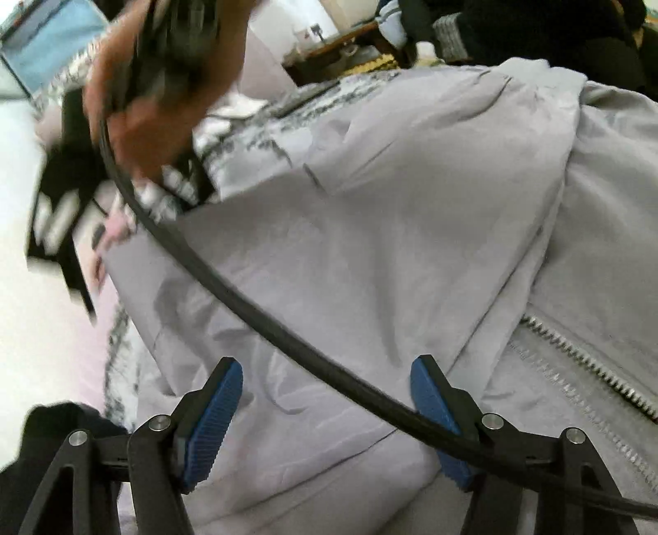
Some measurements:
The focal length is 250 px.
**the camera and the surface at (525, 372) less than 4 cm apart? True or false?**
false

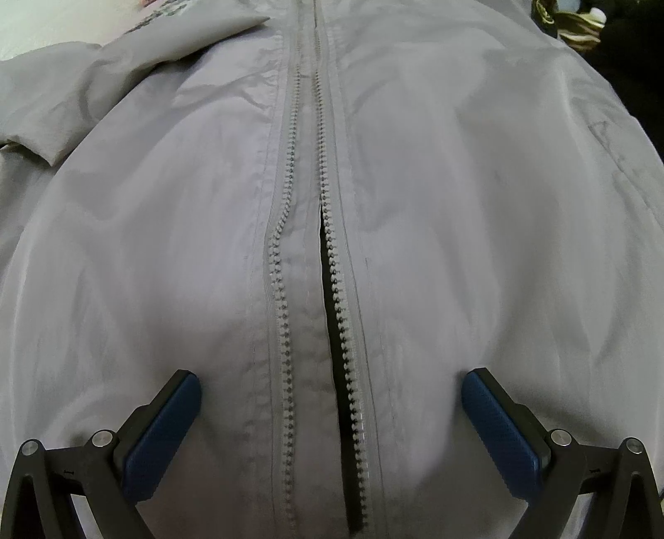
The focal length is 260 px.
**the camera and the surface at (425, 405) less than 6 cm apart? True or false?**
false

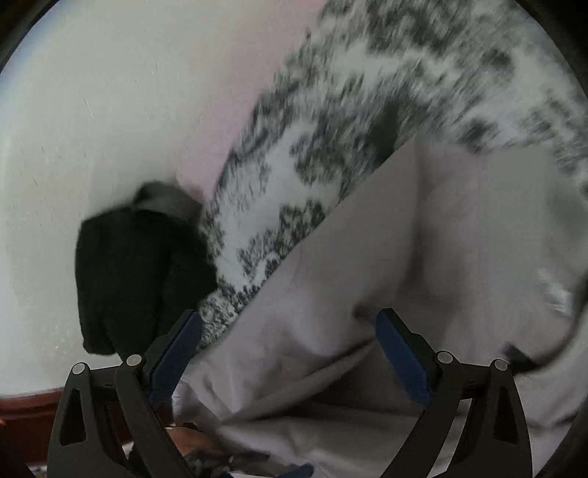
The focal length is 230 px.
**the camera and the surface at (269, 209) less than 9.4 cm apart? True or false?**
false

